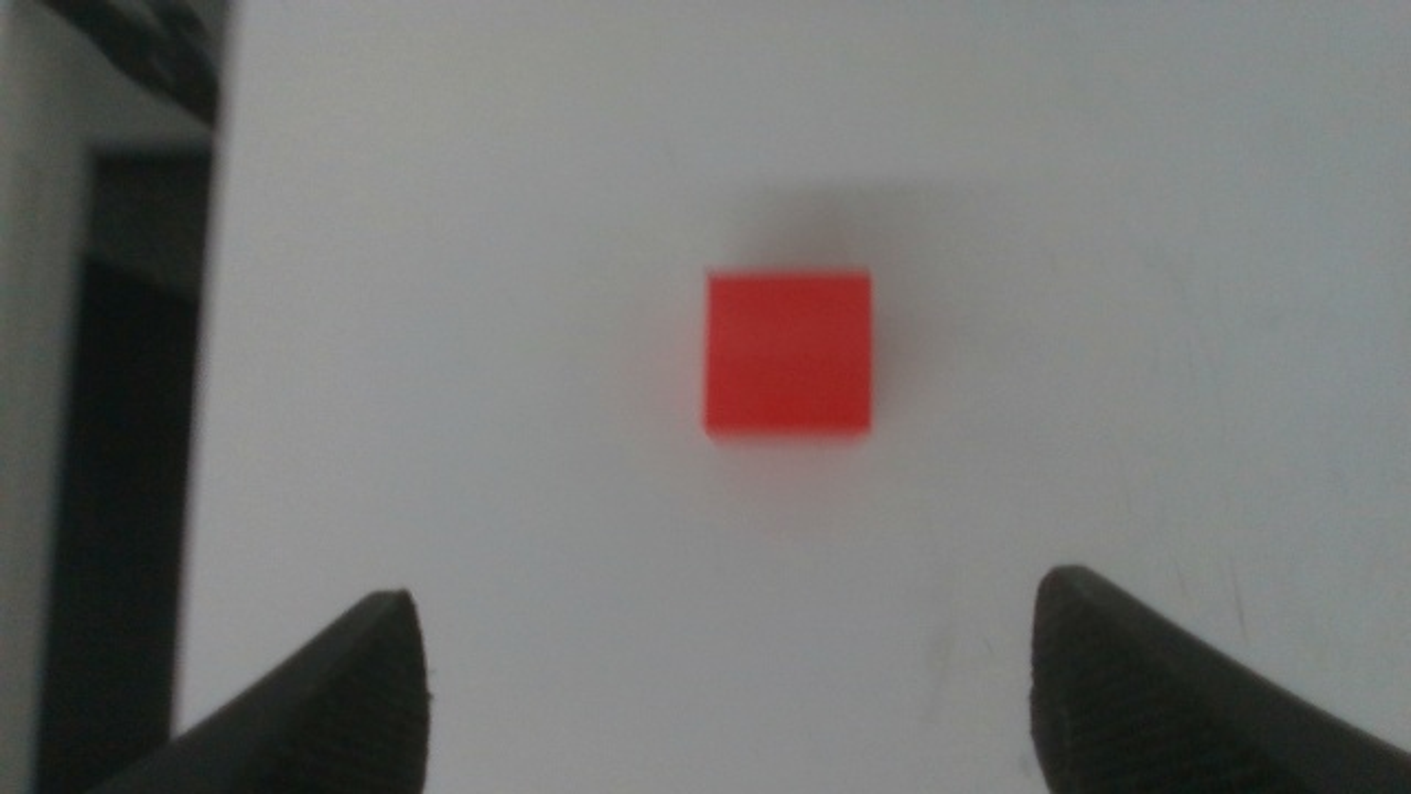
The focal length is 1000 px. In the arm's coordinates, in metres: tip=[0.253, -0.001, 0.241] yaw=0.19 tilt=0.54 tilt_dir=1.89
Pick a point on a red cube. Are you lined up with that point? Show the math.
Red cube: at (790, 316)
Spot straight below the gripper: (782, 585)
Gap right in the image ≈ 0.007 m
Gap up in the image ≈ 0.080 m
Image right, in the arm's axes = (cos(yaw), sin(yaw)) = (cos(0.19), sin(0.19)) = (0.982, 0.189)
Image up, in the arm's axes = (-sin(yaw), cos(yaw)) = (-0.189, 0.982)
Move = gap right * image right + gap up * image up = 0.007 * (0.982, 0.189) + 0.080 * (-0.189, 0.982) = (-0.008, 0.080) m
Target = tip + move = (0.253, -0.001) + (-0.008, 0.080) = (0.245, 0.079) m
Length of the move = sqrt((-0.008)^2 + 0.080^2) = 0.080 m
Lined up (within 0.02 m)? 0.080 >= 0.02, so no
